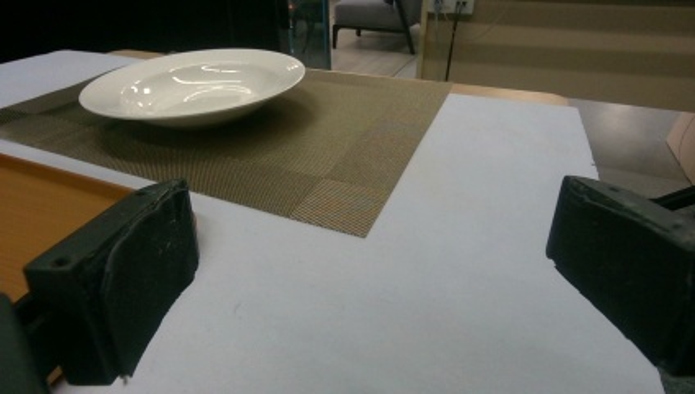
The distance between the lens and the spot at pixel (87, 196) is 24.5 centimeters.
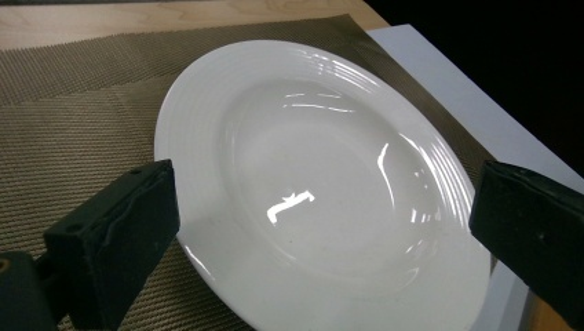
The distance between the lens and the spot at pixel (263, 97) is 20.6 centimeters.
